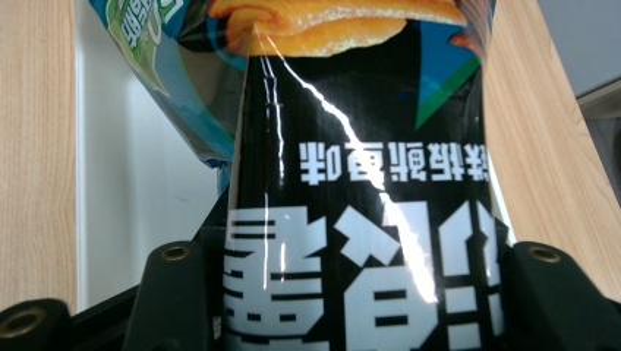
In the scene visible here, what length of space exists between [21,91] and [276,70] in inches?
7.90

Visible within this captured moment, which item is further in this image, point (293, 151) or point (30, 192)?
point (30, 192)

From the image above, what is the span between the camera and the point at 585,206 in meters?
0.320

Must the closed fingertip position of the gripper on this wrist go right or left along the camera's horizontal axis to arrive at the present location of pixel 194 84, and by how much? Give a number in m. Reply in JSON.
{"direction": "left", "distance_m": 0.038}

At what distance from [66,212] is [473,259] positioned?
0.196 meters

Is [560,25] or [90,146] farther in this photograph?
[560,25]

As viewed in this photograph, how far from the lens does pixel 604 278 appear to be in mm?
300

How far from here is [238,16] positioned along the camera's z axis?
0.061m

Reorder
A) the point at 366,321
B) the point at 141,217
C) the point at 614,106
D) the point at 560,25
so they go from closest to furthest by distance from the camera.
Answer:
the point at 366,321 < the point at 141,217 < the point at 560,25 < the point at 614,106

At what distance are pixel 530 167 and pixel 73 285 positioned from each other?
1.222ft

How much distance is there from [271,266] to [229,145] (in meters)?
0.049

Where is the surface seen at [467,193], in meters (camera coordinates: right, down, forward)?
(0.031, 0.004, 0.062)

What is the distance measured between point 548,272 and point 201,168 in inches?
7.16

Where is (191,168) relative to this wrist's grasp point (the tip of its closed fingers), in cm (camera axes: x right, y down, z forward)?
(-8.3, -1.0, 8.7)

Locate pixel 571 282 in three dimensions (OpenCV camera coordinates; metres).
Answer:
(0.051, 0.021, 0.062)

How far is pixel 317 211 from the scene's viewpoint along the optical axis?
5.8 centimetres

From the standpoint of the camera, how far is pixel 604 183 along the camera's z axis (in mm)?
339

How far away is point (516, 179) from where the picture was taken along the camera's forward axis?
0.976 feet

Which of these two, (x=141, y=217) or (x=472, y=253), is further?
(x=141, y=217)

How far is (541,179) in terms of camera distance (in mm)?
309

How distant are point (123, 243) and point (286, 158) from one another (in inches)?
6.08

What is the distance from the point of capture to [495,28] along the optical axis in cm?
34.8

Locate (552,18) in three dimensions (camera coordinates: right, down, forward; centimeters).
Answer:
(85.9, -55.6, 111.7)

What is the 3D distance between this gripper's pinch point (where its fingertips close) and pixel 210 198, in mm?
112

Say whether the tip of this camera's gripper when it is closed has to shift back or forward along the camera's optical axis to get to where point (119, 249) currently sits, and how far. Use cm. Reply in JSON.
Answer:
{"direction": "forward", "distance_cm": 5.6}

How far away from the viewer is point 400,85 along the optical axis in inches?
2.42

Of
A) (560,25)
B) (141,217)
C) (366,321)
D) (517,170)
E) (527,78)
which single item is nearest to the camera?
(366,321)
